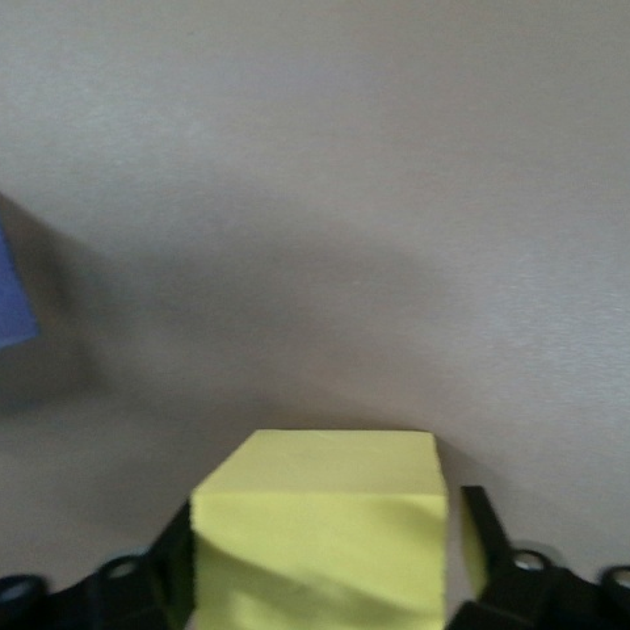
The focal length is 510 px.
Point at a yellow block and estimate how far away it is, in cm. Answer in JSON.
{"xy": [316, 525], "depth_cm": 11.4}
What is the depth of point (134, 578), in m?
0.105
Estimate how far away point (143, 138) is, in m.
0.180
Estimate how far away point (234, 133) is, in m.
0.178
